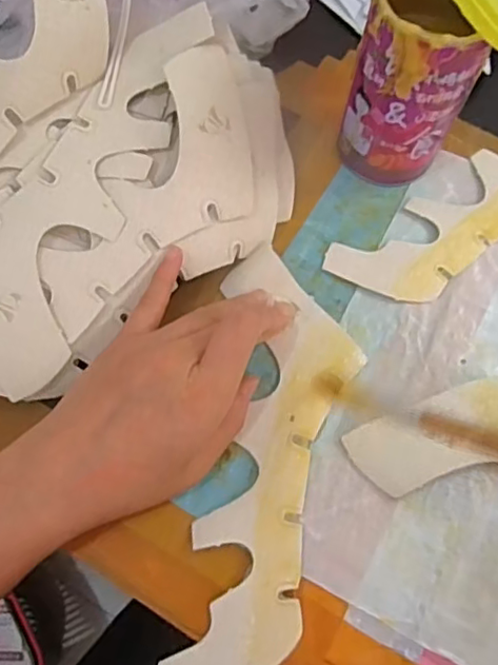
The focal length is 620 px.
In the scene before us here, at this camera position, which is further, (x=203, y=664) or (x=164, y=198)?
(x=164, y=198)

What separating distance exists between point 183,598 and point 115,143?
0.238m

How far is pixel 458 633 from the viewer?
1.010 feet

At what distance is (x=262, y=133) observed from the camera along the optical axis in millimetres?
353

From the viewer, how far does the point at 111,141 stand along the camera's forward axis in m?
0.338

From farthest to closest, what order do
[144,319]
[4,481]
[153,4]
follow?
[153,4], [144,319], [4,481]

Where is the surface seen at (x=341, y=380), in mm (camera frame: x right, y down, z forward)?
(50, 25, 347)

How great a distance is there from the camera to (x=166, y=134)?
34.4 cm

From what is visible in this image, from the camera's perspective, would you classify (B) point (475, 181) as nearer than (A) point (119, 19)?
No

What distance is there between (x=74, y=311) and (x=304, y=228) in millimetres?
148

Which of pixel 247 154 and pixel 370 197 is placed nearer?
pixel 247 154

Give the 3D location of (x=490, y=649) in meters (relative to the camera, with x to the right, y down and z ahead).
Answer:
(0.111, 0.145, 0.307)

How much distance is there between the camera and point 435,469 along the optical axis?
325mm

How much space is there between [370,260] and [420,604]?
7.23 inches

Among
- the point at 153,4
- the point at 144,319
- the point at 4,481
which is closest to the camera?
the point at 4,481

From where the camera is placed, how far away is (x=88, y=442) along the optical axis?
28.5 cm

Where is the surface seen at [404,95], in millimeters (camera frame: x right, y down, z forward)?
(80, -123, 318)

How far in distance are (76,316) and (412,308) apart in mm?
190

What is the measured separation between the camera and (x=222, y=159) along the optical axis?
0.340m

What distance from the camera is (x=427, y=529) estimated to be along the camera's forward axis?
0.324 m

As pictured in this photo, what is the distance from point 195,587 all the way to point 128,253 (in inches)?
6.78

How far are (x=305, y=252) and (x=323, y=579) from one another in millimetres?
179

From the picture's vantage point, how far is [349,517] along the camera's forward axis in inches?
12.81
